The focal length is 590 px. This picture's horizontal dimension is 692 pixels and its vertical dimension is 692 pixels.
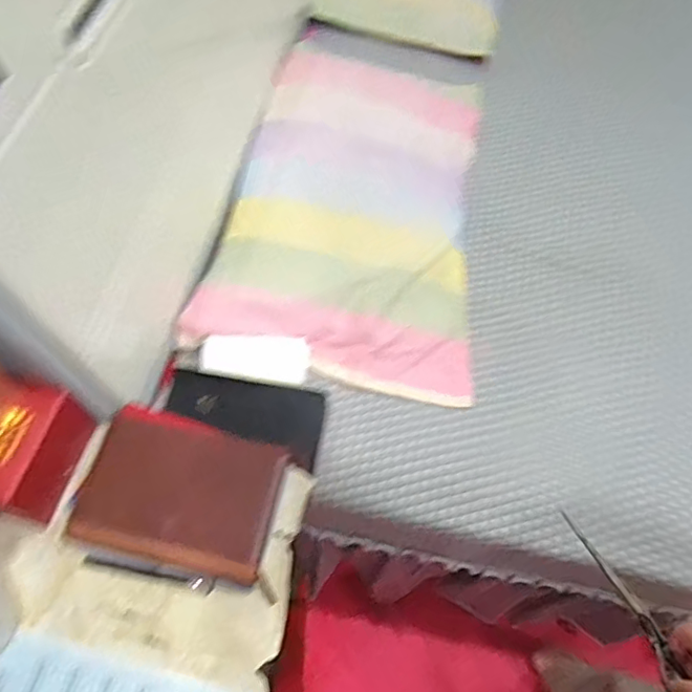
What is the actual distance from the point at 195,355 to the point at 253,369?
90mm

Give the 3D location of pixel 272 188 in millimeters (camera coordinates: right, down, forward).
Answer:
(-121, -258, 969)

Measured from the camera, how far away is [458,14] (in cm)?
126.6

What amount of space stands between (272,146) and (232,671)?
30.76 inches

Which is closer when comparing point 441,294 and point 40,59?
point 40,59

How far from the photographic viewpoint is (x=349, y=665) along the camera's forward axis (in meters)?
1.083

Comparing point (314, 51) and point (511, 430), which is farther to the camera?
point (314, 51)

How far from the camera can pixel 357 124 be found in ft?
3.319

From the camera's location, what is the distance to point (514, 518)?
2.629 feet

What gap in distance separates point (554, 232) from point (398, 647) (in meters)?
0.812

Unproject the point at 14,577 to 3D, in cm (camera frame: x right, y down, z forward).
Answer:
(-36.0, 25.1, 64.2)

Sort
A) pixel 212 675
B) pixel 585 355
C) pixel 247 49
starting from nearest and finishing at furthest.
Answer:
pixel 212 675
pixel 585 355
pixel 247 49

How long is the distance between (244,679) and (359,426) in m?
0.345

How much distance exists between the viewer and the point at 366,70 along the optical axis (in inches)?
41.67

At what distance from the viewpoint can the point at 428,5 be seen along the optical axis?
1.255 meters

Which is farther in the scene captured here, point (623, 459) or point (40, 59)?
point (623, 459)

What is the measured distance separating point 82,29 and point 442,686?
1.150m

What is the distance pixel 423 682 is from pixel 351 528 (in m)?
0.402

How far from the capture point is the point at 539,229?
40.49 inches

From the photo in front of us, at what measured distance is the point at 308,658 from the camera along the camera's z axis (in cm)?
107.7

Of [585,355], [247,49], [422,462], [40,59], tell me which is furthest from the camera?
[247,49]

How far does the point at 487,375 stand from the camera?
0.886 m

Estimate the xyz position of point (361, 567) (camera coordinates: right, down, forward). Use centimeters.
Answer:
(2.9, 41.8, 111.5)
